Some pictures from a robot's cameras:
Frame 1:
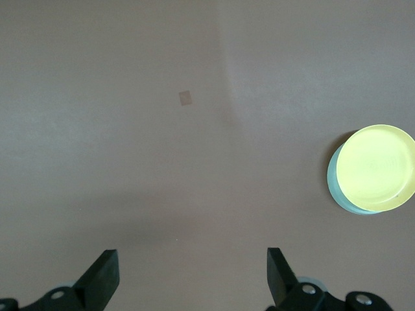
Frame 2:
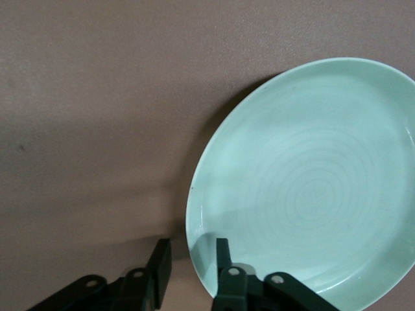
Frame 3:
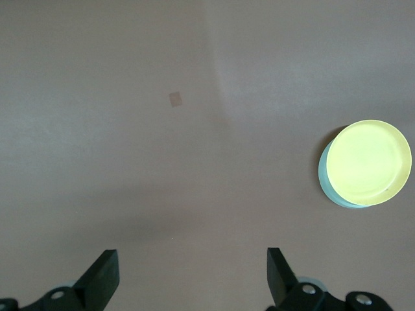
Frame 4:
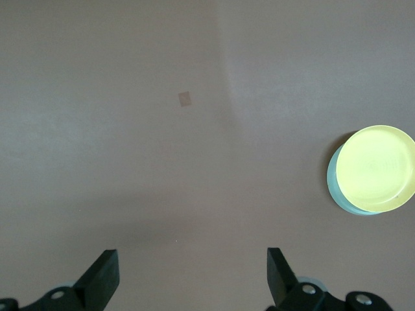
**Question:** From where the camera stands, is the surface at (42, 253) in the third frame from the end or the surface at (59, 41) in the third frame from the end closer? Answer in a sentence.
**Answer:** Looking at the surface at (42, 253) in the third frame from the end and the surface at (59, 41) in the third frame from the end, what sits nearer the lens is the surface at (59, 41) in the third frame from the end.

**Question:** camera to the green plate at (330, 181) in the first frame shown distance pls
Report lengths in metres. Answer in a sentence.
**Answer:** The distance from the camera to the green plate at (330, 181) in the first frame shown is 0.558 m.

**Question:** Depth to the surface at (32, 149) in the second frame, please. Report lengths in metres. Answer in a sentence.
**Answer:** In camera coordinates, the surface at (32, 149) in the second frame has a depth of 0.136 m.

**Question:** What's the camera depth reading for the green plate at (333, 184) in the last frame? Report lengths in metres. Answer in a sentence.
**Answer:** The distance between the lens and the green plate at (333, 184) in the last frame is 0.547 m.

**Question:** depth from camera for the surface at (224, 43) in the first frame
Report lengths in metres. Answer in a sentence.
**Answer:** By my estimate, the surface at (224, 43) in the first frame is 0.542 m from the camera.

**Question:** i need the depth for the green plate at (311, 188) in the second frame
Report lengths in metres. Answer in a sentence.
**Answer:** The distance between the lens and the green plate at (311, 188) in the second frame is 0.175 m.

